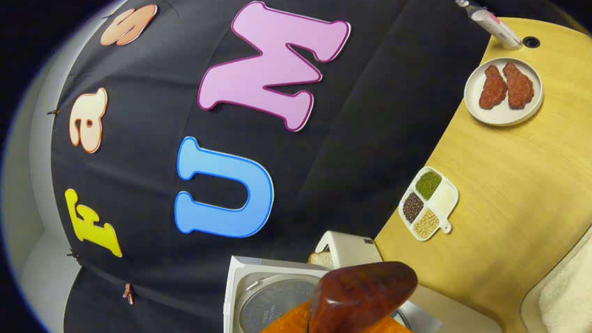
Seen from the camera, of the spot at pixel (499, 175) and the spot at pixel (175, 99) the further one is the spot at pixel (175, 99).
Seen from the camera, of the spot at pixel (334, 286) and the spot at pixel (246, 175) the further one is the spot at pixel (246, 175).
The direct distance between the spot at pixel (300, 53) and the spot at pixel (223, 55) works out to 0.193 metres.
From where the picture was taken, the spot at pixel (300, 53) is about 0.496 metres away.
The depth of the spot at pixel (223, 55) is 0.489 metres.
